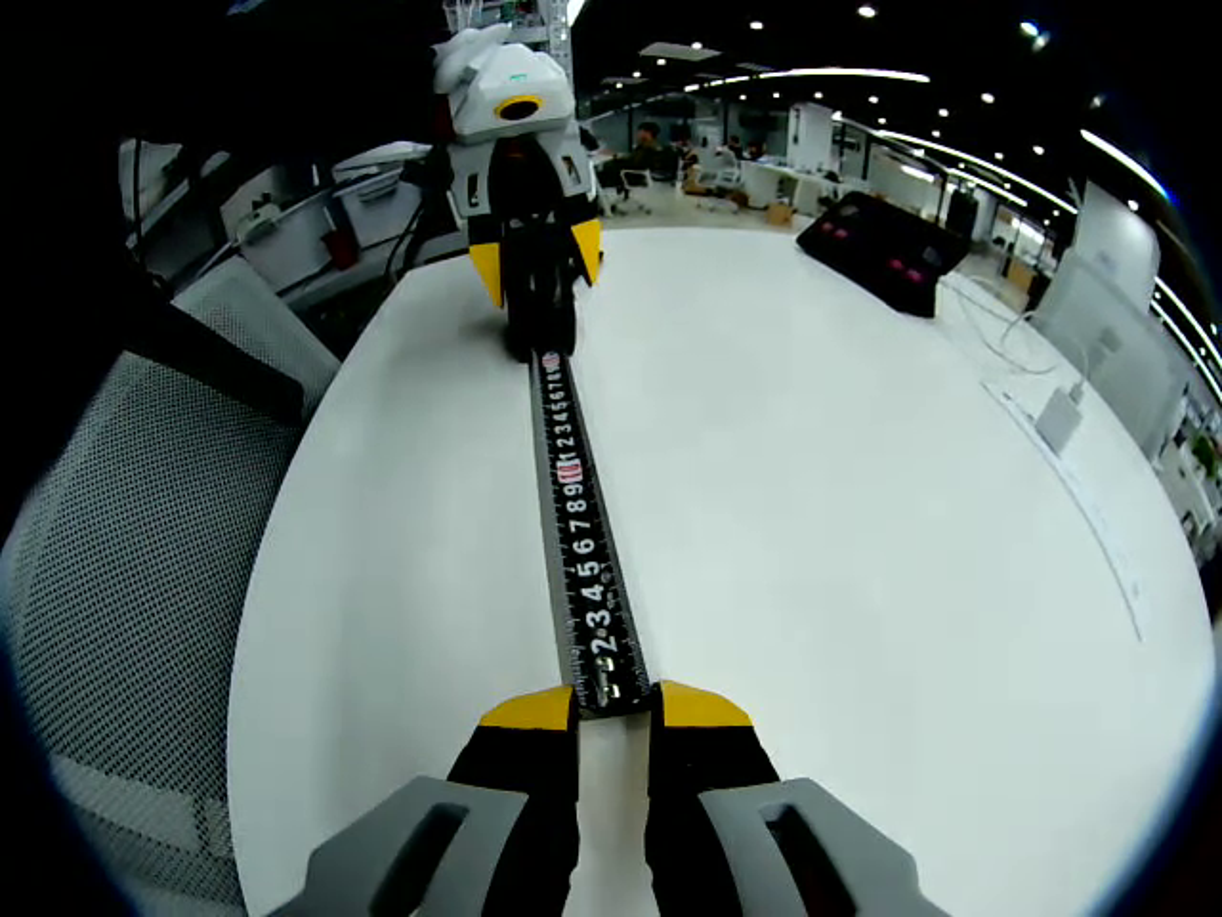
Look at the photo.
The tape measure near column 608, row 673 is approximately 3 centimeters in width.
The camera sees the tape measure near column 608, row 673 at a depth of 12 centimeters.
